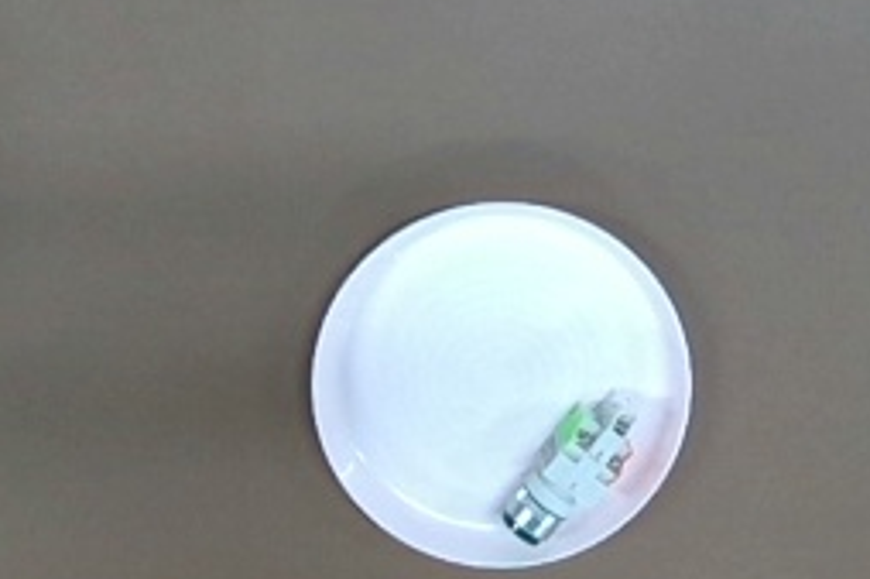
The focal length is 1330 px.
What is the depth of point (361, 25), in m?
0.633
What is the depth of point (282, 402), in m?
0.664
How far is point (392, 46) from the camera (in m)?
0.635
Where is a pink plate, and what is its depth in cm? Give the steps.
Location: (453, 330)
Edge pixels: (372, 255), (631, 515)
Size in the image = √((631 - 372)² + (515 - 255)²) = 367 px
Actual size ≈ 18.1 cm
Distance from the camera = focal length · actual size / size in the image = 1330 · 18.1 / 367 = 65.6 cm
